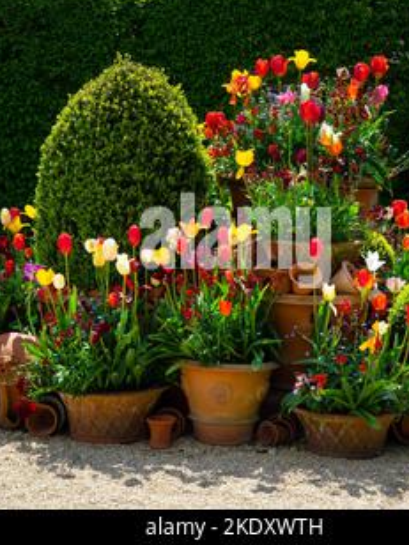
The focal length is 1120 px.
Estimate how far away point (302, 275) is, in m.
6.60
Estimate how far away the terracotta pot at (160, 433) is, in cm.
641.4
